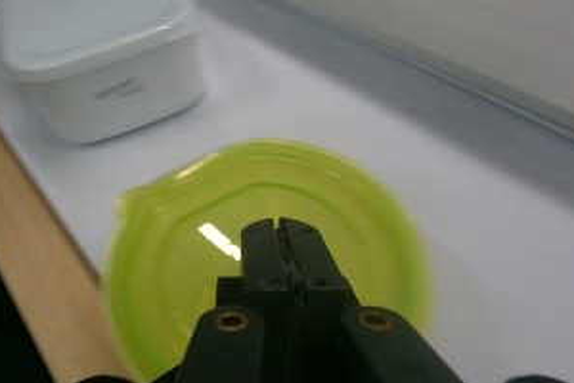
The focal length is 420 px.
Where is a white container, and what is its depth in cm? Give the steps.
Location: (98, 58)
Edge pixels: (10, 71), (199, 71)
Size in the image = 199 - 10 = 189 px
Physical size ≈ 10.6 cm
Distance from the camera = focal length · physical size / size in the image = 420 · 10.6 / 189 = 23.6 cm
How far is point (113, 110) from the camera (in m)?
0.253
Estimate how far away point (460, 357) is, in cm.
17.3
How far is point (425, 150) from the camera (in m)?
0.237
